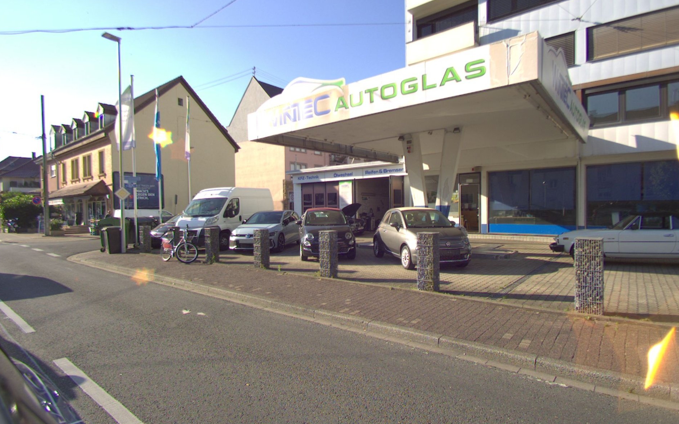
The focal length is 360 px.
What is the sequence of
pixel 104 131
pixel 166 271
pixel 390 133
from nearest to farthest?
pixel 166 271 → pixel 390 133 → pixel 104 131

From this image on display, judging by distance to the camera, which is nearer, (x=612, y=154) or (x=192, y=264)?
(x=192, y=264)

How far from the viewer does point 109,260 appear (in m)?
12.0

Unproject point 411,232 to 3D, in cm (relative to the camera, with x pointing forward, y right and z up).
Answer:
(867, 174, -48)

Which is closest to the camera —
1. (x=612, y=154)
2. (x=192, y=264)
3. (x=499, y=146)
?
(x=192, y=264)

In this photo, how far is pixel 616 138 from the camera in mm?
13112

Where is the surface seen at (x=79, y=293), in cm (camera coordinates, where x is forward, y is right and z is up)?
(715, -525, -160)

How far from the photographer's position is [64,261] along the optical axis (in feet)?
43.1

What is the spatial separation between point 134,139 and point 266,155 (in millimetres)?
27198

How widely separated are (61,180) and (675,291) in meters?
45.0

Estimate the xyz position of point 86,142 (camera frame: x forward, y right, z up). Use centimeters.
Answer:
(2917, -2088, 561)

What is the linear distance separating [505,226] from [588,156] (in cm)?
406

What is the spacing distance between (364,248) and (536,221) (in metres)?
7.87

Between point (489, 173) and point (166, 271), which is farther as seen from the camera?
point (489, 173)

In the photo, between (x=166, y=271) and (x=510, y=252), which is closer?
(x=166, y=271)

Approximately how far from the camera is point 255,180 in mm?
44194

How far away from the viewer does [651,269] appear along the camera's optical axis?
8.03 metres

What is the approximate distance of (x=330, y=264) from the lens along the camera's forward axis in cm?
762

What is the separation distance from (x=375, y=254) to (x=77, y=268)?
9305 millimetres

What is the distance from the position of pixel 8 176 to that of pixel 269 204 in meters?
63.5

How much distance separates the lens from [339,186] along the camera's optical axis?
22.7 metres

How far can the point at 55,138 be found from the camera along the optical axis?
37130mm

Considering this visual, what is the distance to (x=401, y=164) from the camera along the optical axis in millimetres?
19779
